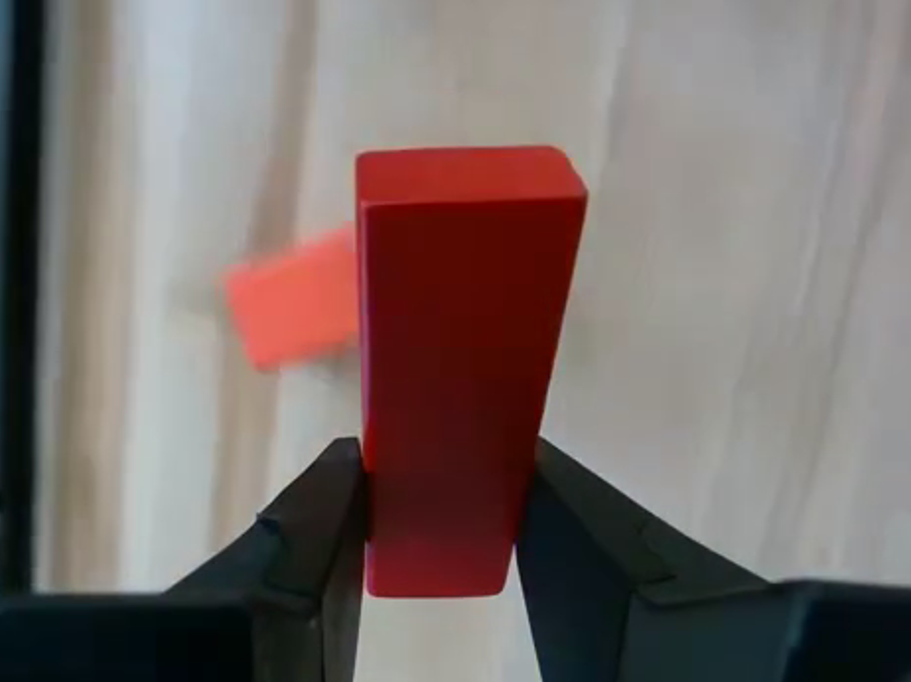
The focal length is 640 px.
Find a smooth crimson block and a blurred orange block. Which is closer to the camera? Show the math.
Smooth crimson block: at (464, 355), depth ≈ 8.0 cm
Blurred orange block: at (288, 306), depth ≈ 17.3 cm
Comparison: 8.0 < 17.3
Closer: smooth crimson block
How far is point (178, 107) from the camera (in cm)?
20.5
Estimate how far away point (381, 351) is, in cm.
8.0
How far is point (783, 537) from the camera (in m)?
0.174
